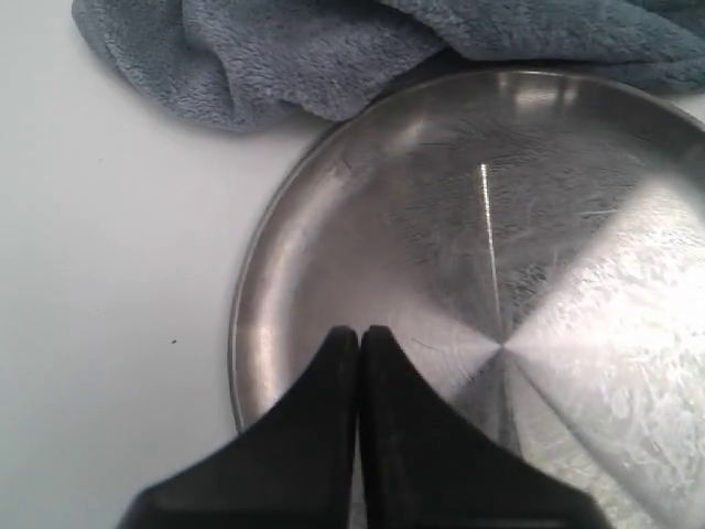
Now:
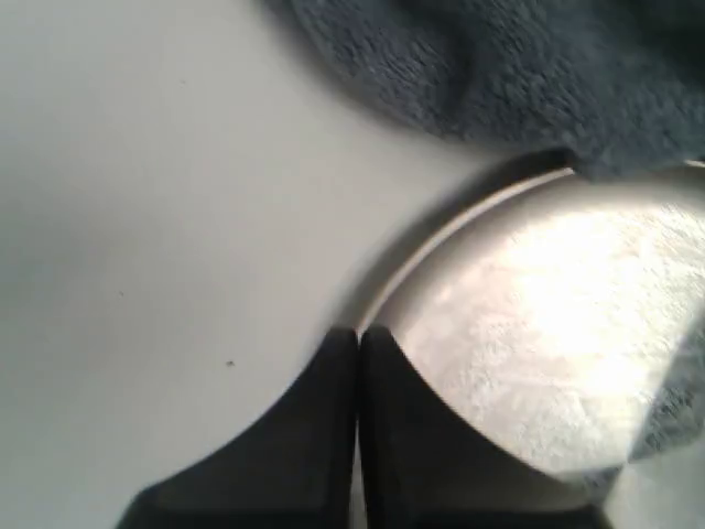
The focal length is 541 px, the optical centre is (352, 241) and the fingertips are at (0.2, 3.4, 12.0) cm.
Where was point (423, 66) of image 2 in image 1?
[206, 87]
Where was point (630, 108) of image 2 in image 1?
[304, 56]
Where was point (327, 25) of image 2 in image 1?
[149, 87]
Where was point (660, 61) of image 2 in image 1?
[335, 17]
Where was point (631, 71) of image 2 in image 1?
[307, 33]
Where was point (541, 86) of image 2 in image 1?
[242, 66]
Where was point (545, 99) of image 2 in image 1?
[248, 73]
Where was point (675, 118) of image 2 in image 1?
[344, 50]
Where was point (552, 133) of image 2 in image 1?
[263, 93]
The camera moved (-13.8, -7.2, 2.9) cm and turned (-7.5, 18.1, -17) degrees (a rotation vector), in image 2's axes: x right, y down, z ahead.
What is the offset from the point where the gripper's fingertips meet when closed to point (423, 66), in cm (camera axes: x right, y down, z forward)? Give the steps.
Match in image 1: (206, 87)
Lens distortion: small
With the camera's turn undone = (206, 87) rotated by (7.5, -18.1, 17) degrees = (64, -93)
Shift in x = 64 - 423 = -359 px
Pixels from centre = 64 - 352 = -288 px
Depth = (focal length * move right - pixels from centre * move ahead) / shift = (541 * (-13.8) - (-288) * 2.9) / (-359) = (-7465.8 - (-835.2)) / (-359) = -6630.6 / (-359) = 18.5 cm
Right of the camera = (x - centre x) * depth / focal length = (423 - 352) * 18.5 / 541 = 2.4 cm
Down from the camera = (y - centre y) * depth / focal length = (66 - 241) * 18.5 / 541 = -6.0 cm
From the fingertips = (right, down, depth) - fingertips = (2.4, -6.0, 18.5) - (0.2, 3.4, 12.0) = (2.2, -9.4, 6.5) cm
Would the fingertips close on that exact spot? no
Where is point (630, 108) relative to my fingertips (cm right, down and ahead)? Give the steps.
Match in image 1: (304, 56)
Lens distortion: small
With the camera's turn undone = (304, 56) rotated by (7.5, -18.1, 17) degrees = (192, -77)
Shift in x = 192 - 630 = -438 px
Pixels from centre = 192 - 352 = -160 px
Depth = (focal length * move right - pixels from centre * move ahead) / shift = (541 * (-13.8) - (-160) * 2.9) / (-438) = (-7465.8 - (-464)) / (-438) = -7001.8 / (-438) = 16.0 cm
Right of the camera = (x - centre x) * depth / focal length = (630 - 352) * 16.0 / 541 = 8.2 cm
Down from the camera = (y - centre y) * depth / focal length = (108 - 241) * 16.0 / 541 = -3.9 cm
From the fingertips = (right, down, depth) - fingertips = (8.2, -3.9, 16.0) - (0.2, 3.4, 12.0) = (8.0, -7.3, 4.0) cm
Would the fingertips close on that exact spot? no
